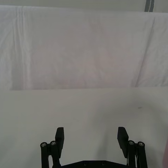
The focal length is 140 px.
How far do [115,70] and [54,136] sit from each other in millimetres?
400

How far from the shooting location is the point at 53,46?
1.771 feet

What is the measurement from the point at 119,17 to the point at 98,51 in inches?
5.87

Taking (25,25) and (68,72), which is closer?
(25,25)

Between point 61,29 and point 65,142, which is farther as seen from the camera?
point 61,29

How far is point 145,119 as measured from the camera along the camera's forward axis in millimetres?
419

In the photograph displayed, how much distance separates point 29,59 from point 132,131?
17.75 inches

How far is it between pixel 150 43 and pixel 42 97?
0.495 meters

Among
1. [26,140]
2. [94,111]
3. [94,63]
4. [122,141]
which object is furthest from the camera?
[94,63]

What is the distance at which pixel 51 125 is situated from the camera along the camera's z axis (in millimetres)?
380

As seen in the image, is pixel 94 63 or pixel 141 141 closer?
pixel 141 141

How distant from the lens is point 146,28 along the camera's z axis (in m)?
0.556

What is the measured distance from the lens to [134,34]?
56.1 cm

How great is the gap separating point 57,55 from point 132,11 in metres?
0.335

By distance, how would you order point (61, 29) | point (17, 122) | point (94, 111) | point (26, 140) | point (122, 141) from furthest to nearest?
point (61, 29), point (94, 111), point (17, 122), point (26, 140), point (122, 141)

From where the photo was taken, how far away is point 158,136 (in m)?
0.360

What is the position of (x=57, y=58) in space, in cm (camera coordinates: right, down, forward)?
(-10.7, -10.4, 56.3)

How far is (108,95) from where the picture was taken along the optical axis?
542 mm

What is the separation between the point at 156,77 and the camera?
0.671 meters

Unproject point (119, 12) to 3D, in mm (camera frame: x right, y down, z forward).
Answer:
(133, -269, 516)

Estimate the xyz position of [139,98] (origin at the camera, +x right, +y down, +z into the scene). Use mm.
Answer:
(211, 54, 531)

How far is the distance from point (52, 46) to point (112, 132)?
37.9cm

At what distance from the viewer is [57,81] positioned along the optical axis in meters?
0.609
